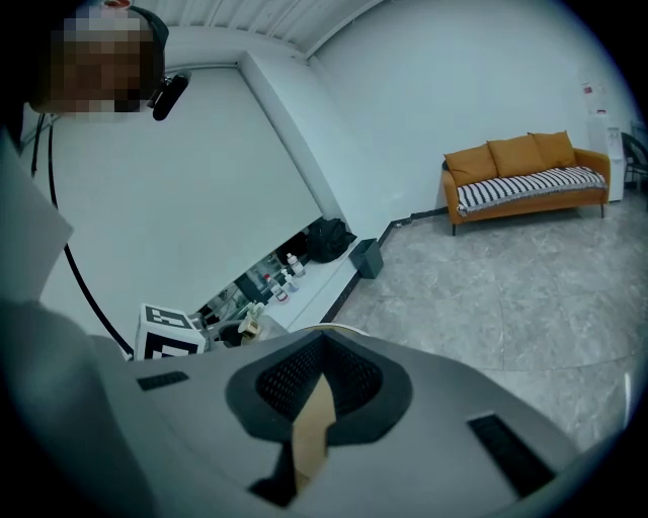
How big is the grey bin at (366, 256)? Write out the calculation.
Actual span ≈ 38.3 cm
Edge pixels: (362, 241), (371, 279)
Span in pixels = √((371 - 362)² + (279 - 241)²) = 39 px
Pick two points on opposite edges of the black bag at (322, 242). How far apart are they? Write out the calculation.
Actual span ≈ 39.4 cm
Edge pixels: (309, 256), (343, 222)
Span in pixels = √((343 - 309)² + (256 - 222)²) = 48 px
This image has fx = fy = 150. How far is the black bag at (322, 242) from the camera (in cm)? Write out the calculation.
Depth = focal length · actual span / span in pixels = 150 · 39.4 / 48 = 123.1 cm
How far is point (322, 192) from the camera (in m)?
1.307
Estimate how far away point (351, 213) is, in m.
1.413
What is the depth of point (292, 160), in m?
1.240
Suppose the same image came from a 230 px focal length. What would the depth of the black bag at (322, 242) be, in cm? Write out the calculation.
Depth = focal length · actual span / span in pixels = 230 · 39.4 / 48 = 188.8 cm
